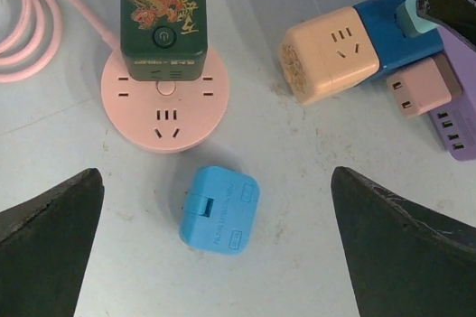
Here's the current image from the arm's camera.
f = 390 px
Is the loose light-blue adapter at x=219, y=209 still farther away than 0.1 m along the line the tool tip is pointing? (yes/no) -> no
If the gripper moves 0.24 m in the direction it points, is it still short of the pink round socket at x=145, y=125, or not? (yes/no) -> no
Forward distance along the gripper's axis, fingertips to the green cube at x=163, y=25, in meters? Leave out the unit. -> 0.131
Does reaching the green cube at x=163, y=25 mean moving the hand left or right? -> left
Side of the pink round socket at x=145, y=125 with respect to the end effector: left or right? -> left
